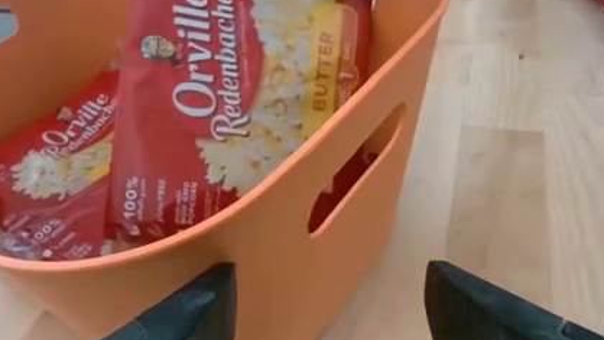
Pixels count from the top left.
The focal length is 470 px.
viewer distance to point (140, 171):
18.8 cm
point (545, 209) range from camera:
24.6 cm
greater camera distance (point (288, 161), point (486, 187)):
point (486, 187)
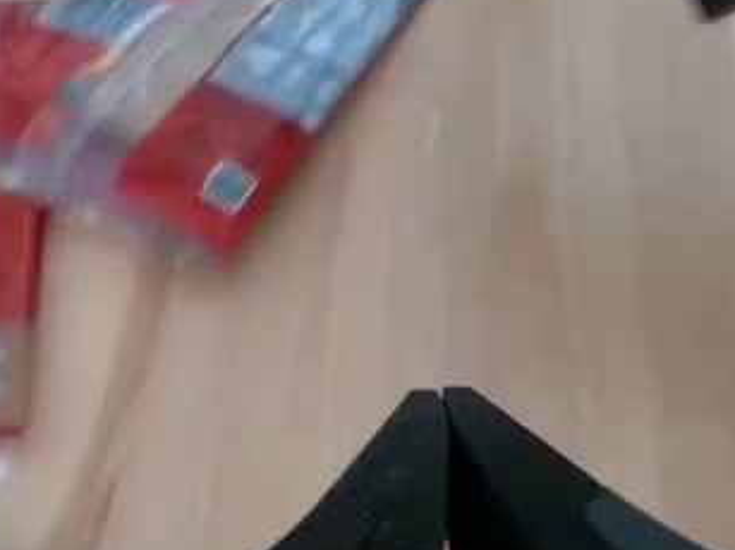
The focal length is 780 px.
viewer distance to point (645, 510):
19.4 cm
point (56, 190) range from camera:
21.5 cm
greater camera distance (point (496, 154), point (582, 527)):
point (496, 154)
